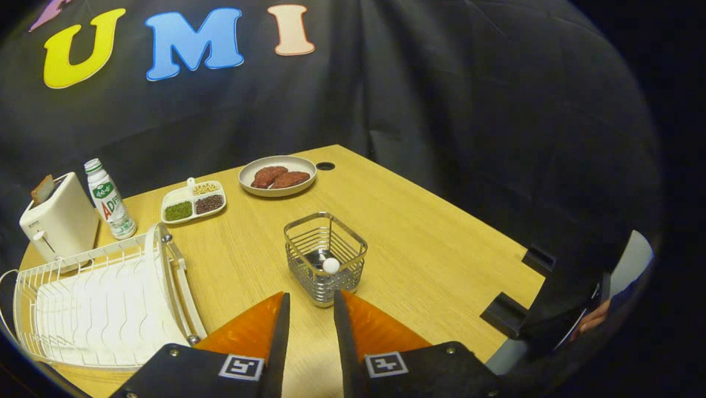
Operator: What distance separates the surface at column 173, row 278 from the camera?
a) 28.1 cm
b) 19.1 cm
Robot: a)
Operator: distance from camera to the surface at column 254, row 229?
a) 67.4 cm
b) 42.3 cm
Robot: b)
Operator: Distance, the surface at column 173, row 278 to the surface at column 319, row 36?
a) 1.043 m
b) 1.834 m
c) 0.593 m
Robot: a)
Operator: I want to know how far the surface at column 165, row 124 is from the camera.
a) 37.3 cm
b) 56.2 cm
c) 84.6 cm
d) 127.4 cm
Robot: b)
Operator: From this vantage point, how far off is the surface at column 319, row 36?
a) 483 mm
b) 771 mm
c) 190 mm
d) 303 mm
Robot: b)
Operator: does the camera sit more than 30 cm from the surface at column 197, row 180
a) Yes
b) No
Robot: a)
